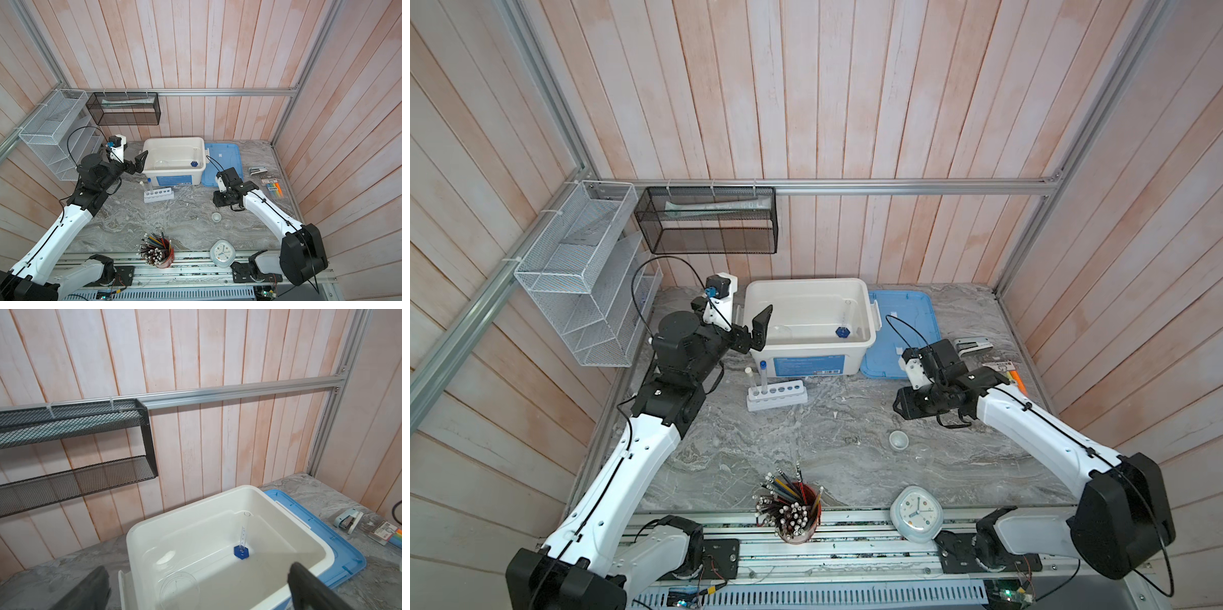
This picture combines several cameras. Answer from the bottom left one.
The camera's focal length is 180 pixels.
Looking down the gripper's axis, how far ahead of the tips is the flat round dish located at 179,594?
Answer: about 19.9 centimeters
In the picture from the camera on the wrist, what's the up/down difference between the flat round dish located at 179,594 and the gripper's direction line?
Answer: 34.7 centimeters down
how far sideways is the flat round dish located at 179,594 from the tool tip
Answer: 3.9 centimeters left
